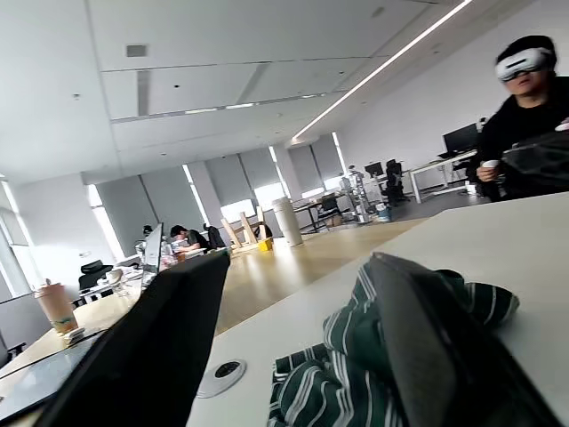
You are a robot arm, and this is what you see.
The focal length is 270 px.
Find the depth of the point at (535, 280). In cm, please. Maybe 28.2 centimeters.
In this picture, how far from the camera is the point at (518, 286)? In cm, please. Maybe 28.2 centimeters.
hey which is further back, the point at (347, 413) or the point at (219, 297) That's the point at (347, 413).
